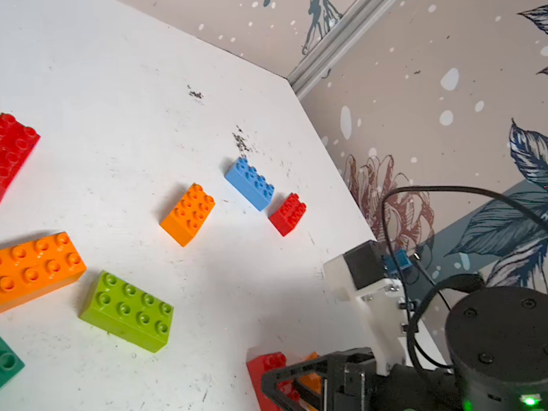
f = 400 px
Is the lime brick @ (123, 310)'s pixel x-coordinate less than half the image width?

yes

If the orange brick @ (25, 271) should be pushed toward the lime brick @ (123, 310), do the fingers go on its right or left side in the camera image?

left

